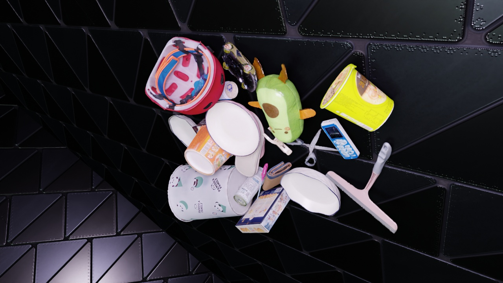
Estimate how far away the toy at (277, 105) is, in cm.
93.4
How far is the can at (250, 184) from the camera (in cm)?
127.4
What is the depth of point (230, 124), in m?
1.080
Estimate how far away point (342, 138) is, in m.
0.925
